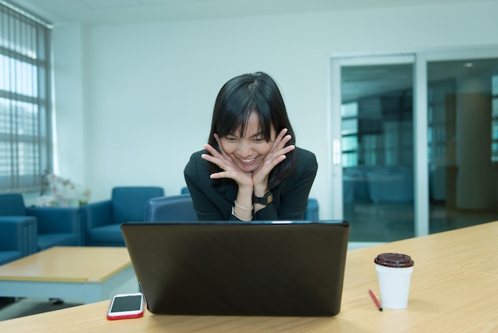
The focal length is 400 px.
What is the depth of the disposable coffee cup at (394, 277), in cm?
84.9
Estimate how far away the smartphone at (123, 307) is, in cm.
87.6
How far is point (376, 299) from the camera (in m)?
0.91
